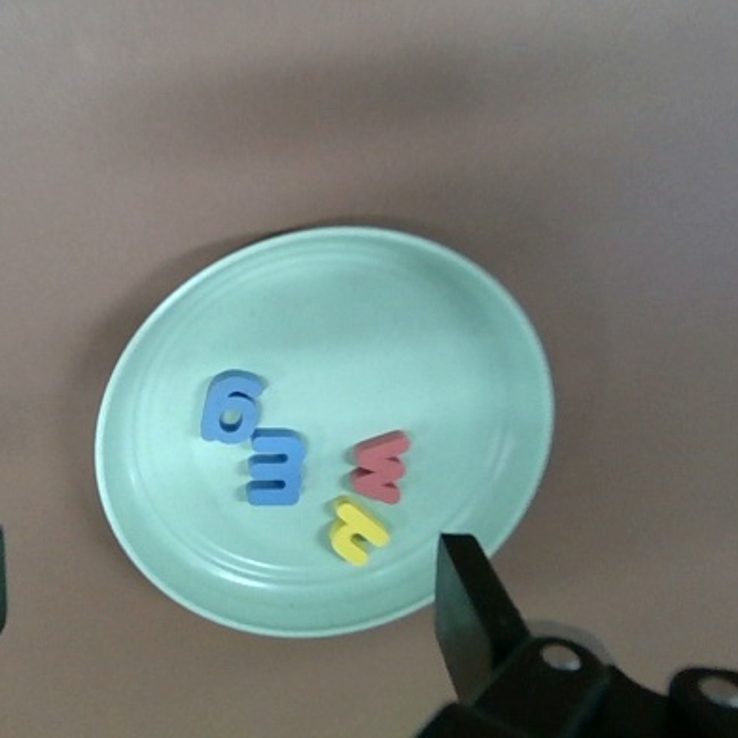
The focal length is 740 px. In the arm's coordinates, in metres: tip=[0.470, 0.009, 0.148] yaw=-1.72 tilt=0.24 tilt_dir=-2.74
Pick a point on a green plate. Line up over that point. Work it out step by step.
Green plate: pixel (373, 332)
Going straight down, the gripper lands at: (196, 333)
Offset right in the image ≈ 0.078 m
Offset up in the image ≈ -0.005 m
Image right, in the arm's axes = (cos(yaw), sin(yaw)) = (cos(-1.72), sin(-1.72)) = (-0.149, -0.989)
Image up, in the arm's axes = (-sin(yaw), cos(yaw)) = (0.989, -0.149)
Move = offset right × image right + offset up × image up = 0.078 × (-0.149, -0.989) + (-0.005) × (0.989, -0.149) = (-0.017, -0.076) m
New position = tip + move = (0.470, 0.009) + (-0.017, -0.076) = (0.453, -0.067) m
Length of the move = √((-0.017)² + (-0.076)²) = 0.078 m
Lined up before moving (within 0.02 m)? 0.078 ≥ 0.02, so no
